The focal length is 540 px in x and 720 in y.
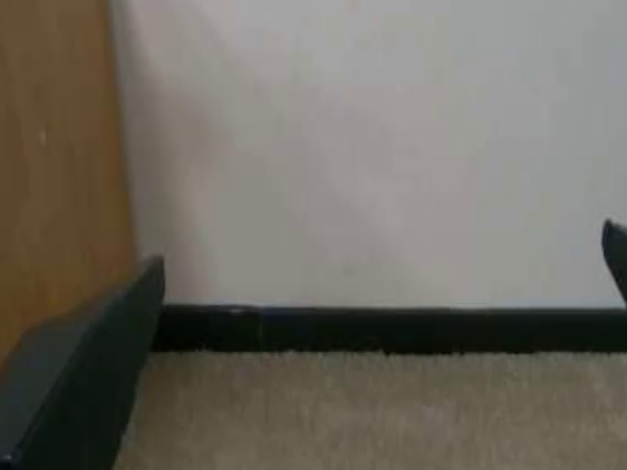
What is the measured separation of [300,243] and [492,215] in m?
0.266

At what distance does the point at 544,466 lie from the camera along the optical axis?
0.660 m

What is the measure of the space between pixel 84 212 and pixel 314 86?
11.33 inches

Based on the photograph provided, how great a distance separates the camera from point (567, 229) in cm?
73.2

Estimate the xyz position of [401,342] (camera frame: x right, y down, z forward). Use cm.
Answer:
(13.1, 12.0, 80.6)

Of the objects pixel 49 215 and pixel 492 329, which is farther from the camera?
pixel 492 329

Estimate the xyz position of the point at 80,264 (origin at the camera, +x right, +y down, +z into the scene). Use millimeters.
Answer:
(-252, 24, 604)

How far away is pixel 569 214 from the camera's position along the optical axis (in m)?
0.723

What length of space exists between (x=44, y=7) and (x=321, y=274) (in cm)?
42.8

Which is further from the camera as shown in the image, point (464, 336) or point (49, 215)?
point (464, 336)

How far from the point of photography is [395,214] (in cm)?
73.6

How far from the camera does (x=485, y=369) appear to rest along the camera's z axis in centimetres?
77.5

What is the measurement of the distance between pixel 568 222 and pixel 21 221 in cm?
65.4

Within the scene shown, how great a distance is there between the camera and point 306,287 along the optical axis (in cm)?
78.7

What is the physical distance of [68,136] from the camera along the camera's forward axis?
56.7 cm

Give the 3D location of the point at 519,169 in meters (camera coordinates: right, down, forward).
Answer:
(0.274, -0.065, 0.702)

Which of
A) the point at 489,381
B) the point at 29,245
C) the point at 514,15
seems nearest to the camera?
the point at 29,245

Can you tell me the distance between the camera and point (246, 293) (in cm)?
79.5

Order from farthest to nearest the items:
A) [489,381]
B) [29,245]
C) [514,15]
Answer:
[489,381] > [514,15] > [29,245]

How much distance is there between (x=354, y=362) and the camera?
0.777 metres

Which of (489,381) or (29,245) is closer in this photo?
(29,245)

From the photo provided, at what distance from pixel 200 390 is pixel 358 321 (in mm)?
233
